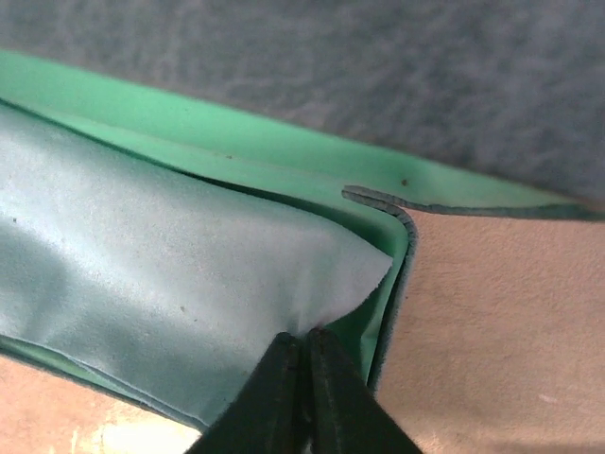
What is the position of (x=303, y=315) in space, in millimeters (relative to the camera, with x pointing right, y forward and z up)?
(0, 94, -23)

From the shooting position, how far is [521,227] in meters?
0.102

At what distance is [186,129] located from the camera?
0.094m

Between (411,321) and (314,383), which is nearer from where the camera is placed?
(314,383)

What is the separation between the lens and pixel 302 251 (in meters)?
0.095

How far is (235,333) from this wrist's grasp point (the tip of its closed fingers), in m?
0.020

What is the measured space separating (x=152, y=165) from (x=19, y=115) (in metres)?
0.040

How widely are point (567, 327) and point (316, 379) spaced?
76 millimetres

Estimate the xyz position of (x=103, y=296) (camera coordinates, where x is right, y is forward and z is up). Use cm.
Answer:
(-5.7, 10.4, -2.0)

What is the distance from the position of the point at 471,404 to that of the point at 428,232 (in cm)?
4.9

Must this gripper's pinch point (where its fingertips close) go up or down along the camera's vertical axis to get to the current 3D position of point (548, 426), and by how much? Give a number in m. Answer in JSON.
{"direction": "down", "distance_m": 0.022}

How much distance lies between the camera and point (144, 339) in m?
0.103

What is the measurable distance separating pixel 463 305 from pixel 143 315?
0.294 feet

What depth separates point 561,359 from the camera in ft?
0.329

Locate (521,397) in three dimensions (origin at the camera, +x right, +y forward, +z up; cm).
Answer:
(6.0, 10.1, -4.8)

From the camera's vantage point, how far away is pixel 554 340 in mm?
100

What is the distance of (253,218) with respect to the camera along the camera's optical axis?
99 mm

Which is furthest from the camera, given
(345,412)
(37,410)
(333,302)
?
(37,410)

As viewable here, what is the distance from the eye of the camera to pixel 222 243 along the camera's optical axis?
0.331 feet

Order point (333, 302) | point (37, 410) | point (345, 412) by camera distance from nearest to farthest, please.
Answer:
point (345, 412) → point (333, 302) → point (37, 410)

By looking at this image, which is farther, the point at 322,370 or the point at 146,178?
the point at 146,178

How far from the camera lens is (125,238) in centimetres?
10.4

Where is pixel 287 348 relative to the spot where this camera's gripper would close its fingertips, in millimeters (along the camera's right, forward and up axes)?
(-4, -17, 7)

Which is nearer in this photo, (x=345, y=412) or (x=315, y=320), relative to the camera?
(x=345, y=412)

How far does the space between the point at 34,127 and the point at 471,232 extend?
12.7 centimetres

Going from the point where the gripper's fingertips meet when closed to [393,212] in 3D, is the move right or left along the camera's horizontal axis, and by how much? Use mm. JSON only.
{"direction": "right", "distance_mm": 22}

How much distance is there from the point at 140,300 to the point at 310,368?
0.055 m
